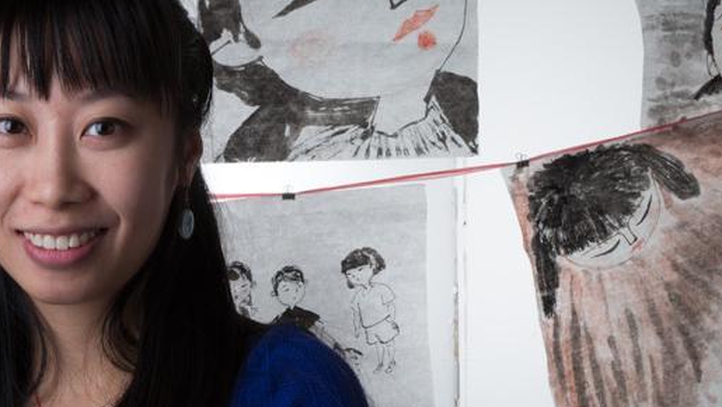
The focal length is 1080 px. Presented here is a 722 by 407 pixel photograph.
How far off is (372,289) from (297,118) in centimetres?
36

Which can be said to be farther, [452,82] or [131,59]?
[452,82]

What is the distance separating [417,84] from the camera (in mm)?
2008

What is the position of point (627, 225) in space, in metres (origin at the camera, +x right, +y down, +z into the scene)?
(0.48, 0.04, 1.96)

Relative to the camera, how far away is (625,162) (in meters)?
1.97

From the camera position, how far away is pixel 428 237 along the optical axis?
6.88 ft

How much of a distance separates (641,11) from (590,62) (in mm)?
126

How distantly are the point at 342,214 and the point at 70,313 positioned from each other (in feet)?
3.40

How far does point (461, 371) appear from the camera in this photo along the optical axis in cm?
218

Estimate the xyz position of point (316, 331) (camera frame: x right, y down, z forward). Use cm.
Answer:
(-8, 24, 198)

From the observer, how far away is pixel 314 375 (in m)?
0.90

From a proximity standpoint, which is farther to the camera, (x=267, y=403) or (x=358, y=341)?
(x=358, y=341)

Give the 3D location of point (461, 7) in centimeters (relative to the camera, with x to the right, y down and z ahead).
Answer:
(19, -37, 204)

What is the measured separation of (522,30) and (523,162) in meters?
0.25

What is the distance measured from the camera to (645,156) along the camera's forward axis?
195cm

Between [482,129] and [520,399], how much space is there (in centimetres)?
53

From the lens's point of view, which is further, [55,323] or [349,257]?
[349,257]

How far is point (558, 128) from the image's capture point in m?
2.04

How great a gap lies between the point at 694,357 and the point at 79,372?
125cm

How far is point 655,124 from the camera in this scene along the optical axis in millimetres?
1955

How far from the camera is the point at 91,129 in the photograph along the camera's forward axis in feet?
2.93
